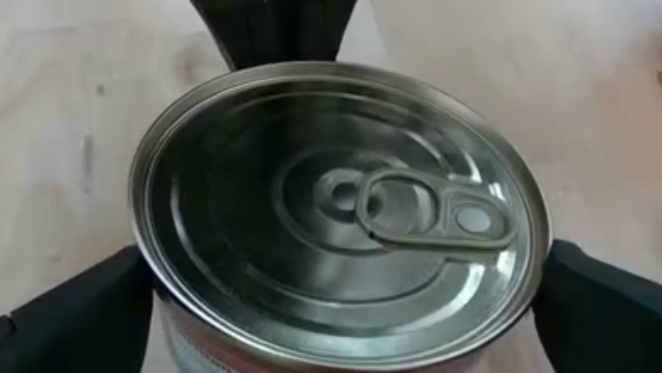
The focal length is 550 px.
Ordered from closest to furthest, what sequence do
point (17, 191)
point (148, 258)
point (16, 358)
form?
point (16, 358) < point (148, 258) < point (17, 191)

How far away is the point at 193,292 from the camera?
8.6 centimetres

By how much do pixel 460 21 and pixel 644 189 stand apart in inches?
3.49

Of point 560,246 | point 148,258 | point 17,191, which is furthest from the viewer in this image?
point 17,191

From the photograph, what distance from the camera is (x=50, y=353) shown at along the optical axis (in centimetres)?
6.6

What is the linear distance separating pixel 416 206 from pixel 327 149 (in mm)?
20

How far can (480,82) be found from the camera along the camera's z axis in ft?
0.652

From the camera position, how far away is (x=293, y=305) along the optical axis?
8.8cm

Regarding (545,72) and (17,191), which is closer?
(17,191)

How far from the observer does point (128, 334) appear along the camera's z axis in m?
0.089

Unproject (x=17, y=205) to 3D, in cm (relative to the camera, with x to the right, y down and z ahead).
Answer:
(-9.8, 0.6, 16.5)

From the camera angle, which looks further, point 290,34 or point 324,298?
point 290,34

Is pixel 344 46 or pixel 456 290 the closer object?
pixel 456 290

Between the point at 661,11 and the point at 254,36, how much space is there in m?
0.180

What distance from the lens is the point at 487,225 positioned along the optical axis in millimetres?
102

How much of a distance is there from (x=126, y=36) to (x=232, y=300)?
0.155m

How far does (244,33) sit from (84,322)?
0.233ft

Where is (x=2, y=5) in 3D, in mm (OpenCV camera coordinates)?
(-134, -74, 212)

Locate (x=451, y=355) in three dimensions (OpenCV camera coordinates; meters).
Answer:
(0.018, 0.025, 0.086)

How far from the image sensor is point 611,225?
170 mm

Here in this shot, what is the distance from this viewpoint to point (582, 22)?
8.53 inches

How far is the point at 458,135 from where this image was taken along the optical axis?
0.370 ft
